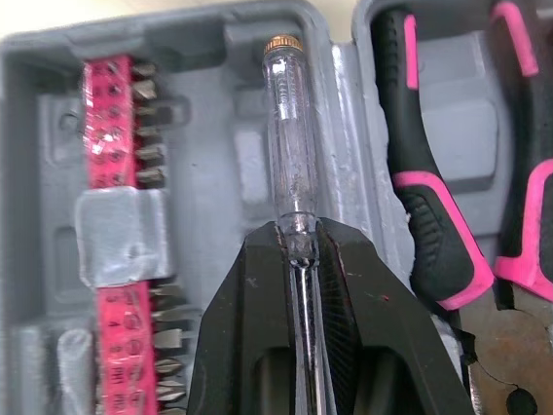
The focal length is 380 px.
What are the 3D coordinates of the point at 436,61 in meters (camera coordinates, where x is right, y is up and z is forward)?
(0.055, 0.050, 0.131)

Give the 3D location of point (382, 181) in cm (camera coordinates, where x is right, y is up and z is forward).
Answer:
(3.3, 0.8, 12.1)

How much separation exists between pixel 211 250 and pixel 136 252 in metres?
0.024

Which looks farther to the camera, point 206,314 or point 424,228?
point 424,228

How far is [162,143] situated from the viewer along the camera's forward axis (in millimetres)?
133

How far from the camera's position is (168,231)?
126mm

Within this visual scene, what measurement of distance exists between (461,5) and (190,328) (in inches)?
5.48

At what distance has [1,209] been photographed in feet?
0.404

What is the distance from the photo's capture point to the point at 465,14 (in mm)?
129

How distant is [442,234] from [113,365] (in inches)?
4.28

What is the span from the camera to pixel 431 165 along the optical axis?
4.72 inches

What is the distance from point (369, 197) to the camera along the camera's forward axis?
11.9 cm

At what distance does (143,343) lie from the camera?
0.119 metres

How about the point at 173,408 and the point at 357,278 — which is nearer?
the point at 357,278

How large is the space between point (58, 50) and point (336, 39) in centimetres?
9.7

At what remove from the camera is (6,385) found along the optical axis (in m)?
0.117

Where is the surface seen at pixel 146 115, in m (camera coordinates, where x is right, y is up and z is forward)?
(-0.046, 0.033, 0.133)

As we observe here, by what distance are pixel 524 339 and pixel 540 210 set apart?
0.125ft

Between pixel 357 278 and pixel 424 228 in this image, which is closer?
pixel 357 278

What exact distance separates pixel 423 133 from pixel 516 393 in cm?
8.1

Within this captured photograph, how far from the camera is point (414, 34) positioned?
0.123 m
